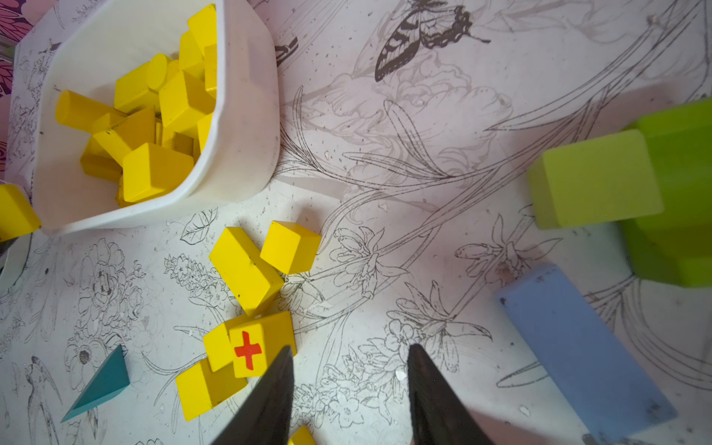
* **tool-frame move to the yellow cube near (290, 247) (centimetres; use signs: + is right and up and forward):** [-3.7, +0.4, +6.7]
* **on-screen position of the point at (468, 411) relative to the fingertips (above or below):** below
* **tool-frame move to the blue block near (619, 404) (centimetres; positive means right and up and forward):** [+10.4, -1.6, -0.5]
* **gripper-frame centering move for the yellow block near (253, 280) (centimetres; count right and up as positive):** [-6.9, -2.9]
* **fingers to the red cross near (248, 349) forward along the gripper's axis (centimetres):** 4.2
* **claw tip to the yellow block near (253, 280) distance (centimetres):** 10.8
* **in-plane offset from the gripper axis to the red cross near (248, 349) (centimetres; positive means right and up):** [-6.4, -5.1]
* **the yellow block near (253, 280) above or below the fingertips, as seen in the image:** above
